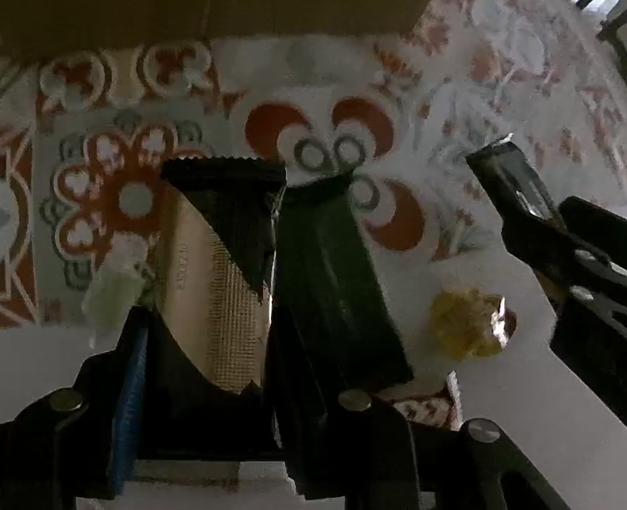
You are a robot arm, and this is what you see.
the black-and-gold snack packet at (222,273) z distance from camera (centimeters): 11.3
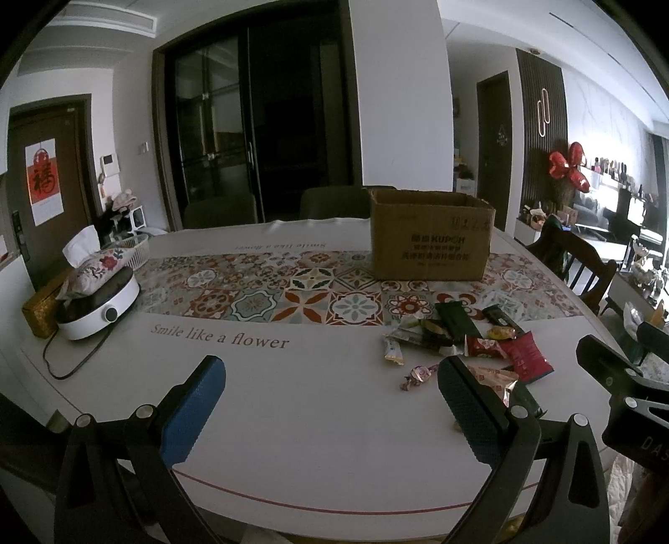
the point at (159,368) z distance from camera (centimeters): 30.5
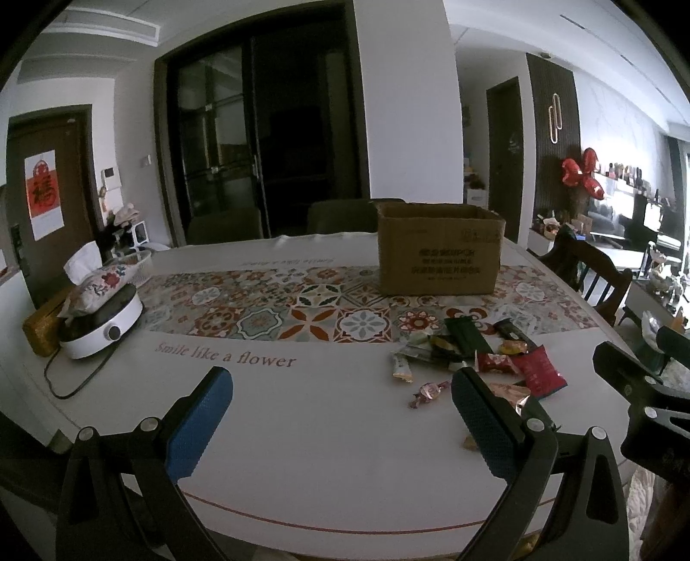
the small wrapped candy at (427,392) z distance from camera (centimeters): 26.9
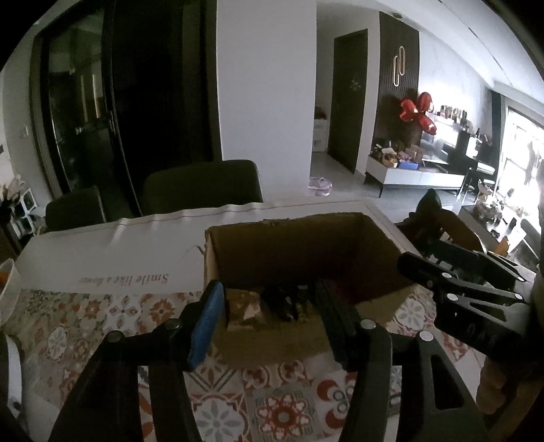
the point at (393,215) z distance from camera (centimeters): 186.3
